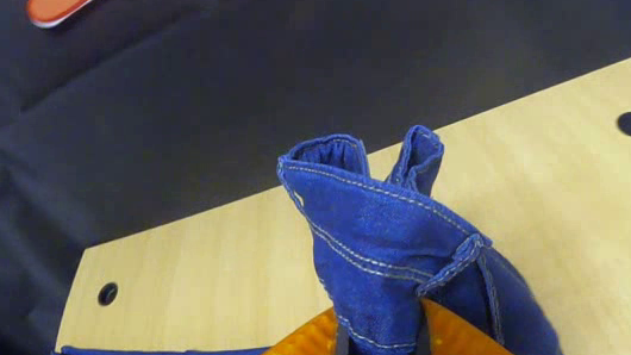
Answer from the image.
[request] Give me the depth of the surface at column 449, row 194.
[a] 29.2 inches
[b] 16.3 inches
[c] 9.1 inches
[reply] b
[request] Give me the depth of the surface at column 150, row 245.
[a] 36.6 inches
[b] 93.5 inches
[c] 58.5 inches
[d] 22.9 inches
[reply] d
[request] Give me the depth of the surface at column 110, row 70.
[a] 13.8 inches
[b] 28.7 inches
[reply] a
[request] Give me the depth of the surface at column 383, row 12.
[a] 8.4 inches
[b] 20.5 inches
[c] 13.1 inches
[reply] c
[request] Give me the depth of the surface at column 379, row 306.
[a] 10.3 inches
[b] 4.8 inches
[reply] b
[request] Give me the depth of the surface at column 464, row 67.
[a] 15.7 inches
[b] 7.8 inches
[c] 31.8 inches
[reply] a
